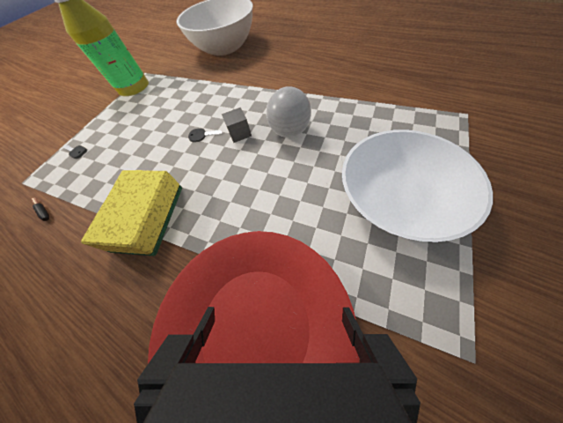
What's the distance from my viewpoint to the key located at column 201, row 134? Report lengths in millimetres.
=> 288
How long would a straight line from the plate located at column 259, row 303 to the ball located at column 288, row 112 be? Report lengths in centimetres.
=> 20.1
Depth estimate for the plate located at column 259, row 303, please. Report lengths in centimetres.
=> 17.4
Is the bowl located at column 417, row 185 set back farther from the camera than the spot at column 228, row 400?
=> yes
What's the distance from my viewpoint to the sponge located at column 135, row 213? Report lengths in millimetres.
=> 196
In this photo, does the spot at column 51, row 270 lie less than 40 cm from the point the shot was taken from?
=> yes
